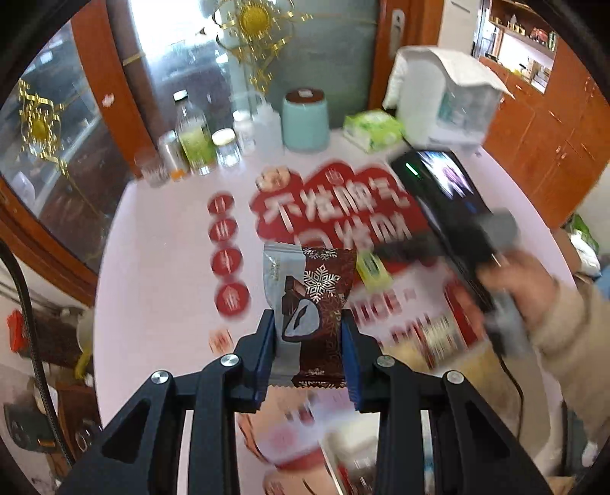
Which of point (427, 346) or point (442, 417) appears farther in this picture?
point (427, 346)

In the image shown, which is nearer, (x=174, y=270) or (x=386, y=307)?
(x=386, y=307)

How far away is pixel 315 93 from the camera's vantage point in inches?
16.77

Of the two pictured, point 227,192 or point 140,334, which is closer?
point 140,334

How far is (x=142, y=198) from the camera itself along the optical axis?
18.35 inches

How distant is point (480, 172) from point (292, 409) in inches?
28.81

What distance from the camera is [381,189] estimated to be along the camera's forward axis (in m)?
0.452

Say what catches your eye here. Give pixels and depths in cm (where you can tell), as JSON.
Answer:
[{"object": "small yellow-green packet", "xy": [373, 269], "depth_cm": 35.5}, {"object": "pink tablecloth", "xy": [160, 243], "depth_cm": 39.4}, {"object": "beige sleeve", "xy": [564, 324]}]

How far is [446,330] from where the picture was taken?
28.7cm

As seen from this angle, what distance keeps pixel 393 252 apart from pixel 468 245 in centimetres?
7.1

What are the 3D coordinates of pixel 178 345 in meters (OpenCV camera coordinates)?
(-0.187, 0.132, 0.300)

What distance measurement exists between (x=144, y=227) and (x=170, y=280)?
0.541ft

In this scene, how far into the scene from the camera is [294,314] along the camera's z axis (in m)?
0.106

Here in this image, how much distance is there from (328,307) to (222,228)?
1.143ft

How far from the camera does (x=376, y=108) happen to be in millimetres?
549

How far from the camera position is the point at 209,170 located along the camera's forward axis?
19.44 inches

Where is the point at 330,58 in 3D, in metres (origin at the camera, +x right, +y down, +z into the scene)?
(0.067, -0.492, 0.419)

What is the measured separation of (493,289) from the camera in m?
0.150
